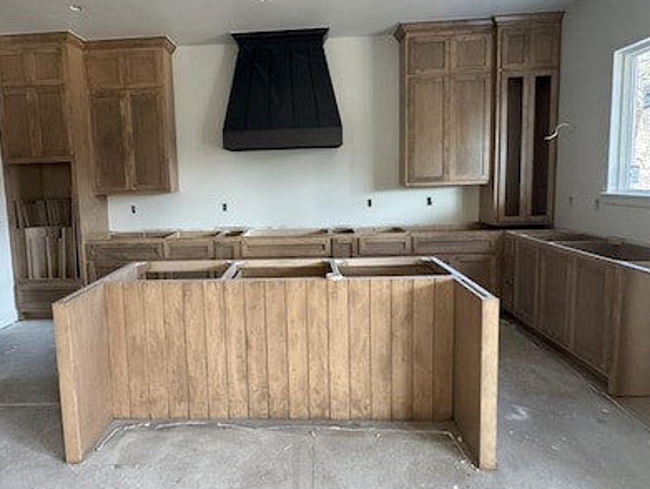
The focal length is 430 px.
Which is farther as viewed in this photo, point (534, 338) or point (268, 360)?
point (534, 338)

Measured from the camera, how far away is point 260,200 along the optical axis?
16.0 feet

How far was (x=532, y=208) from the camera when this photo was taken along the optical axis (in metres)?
4.75

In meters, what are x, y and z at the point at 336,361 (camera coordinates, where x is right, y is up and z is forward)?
(0.04, -0.65, 2.52)

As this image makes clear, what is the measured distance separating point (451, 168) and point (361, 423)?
113 inches

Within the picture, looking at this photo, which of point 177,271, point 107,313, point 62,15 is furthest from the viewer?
point 62,15

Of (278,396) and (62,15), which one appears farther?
(62,15)

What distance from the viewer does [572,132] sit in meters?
4.27

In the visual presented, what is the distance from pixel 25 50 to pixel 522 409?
513 cm

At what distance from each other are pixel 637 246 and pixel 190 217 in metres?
4.11

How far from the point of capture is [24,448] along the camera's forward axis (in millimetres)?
2240

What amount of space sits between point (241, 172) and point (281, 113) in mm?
852

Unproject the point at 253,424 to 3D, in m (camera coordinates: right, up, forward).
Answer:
(-0.43, -1.02, 2.51)

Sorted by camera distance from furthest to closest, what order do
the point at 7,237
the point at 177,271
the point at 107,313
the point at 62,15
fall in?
the point at 7,237 > the point at 62,15 > the point at 177,271 > the point at 107,313

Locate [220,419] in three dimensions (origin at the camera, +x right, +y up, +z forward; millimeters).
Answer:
(-629, -1014, 2540)

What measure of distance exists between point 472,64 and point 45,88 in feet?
13.9

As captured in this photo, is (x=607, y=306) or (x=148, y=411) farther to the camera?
(x=607, y=306)

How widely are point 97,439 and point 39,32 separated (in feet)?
12.4

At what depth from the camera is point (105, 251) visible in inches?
168

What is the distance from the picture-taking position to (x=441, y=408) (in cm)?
260

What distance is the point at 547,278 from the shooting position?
368 centimetres

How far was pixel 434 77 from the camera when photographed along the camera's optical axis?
439cm

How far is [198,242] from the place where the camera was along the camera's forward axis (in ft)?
14.2
